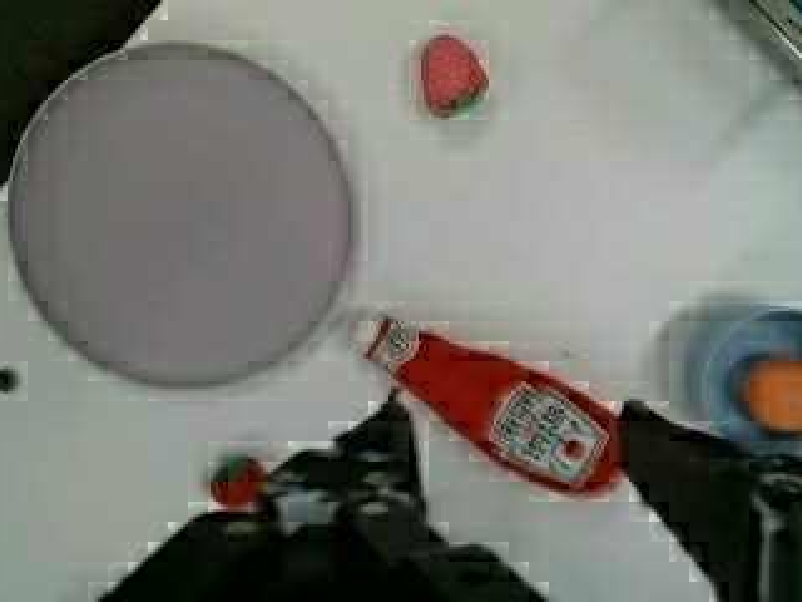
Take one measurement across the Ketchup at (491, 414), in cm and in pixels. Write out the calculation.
Real size ≈ 6.5 cm
Edge pixels: (477, 445), (517, 364)
Size in the image = √((517 - 477)² + (445 - 364)²) = 90 px
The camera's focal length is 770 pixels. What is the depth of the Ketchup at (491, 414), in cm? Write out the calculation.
Depth = focal length × real size / size in the image = 770 × 6.5 / 90 = 55.6 cm
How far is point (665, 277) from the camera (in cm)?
60.8
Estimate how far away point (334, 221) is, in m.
0.60
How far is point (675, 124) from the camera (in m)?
0.61
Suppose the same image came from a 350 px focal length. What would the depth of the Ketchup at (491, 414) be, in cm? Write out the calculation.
Depth = focal length × real size / size in the image = 350 × 6.5 / 90 = 25.3 cm
